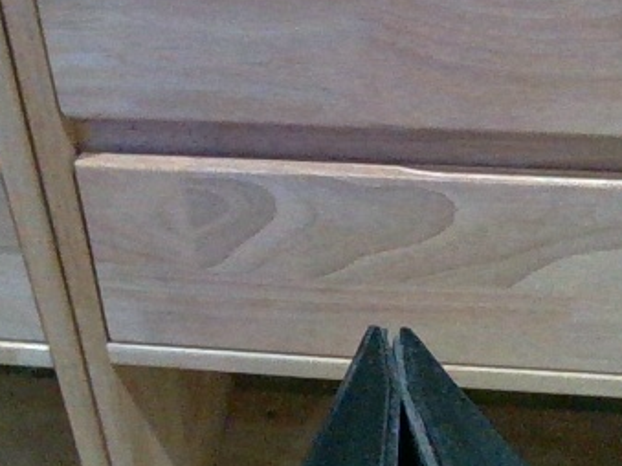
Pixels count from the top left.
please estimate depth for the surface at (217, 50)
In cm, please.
35.0 cm
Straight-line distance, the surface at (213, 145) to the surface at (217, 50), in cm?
5.9 cm
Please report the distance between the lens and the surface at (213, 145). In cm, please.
39.2 cm
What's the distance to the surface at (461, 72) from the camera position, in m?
0.341 m
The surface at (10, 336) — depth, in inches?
18.9 in
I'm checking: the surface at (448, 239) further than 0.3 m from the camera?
yes
